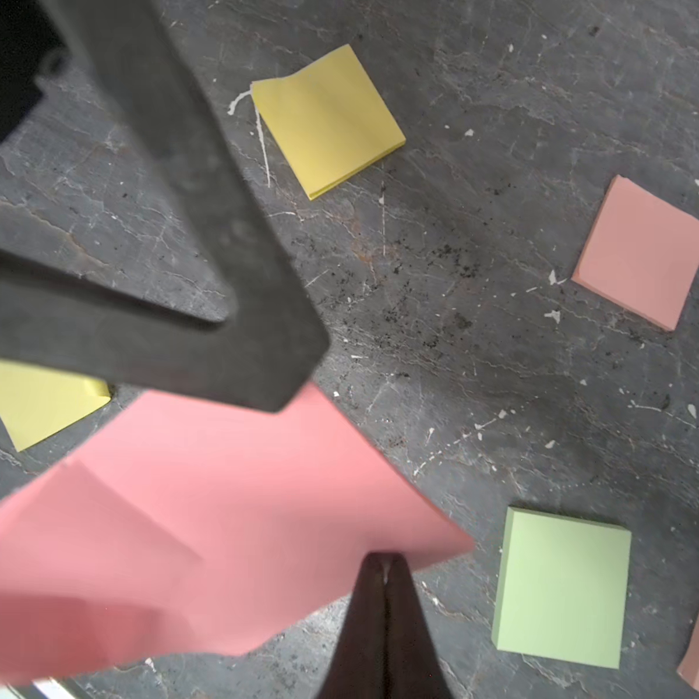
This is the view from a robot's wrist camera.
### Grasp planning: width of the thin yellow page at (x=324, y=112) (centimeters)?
7.6 cm

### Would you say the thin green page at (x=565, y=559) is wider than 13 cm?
No

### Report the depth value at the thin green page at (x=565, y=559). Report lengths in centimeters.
24.6 cm

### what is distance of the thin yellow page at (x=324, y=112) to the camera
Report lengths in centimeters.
26.7 cm

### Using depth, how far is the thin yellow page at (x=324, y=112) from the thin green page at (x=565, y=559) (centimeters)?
31.5 cm

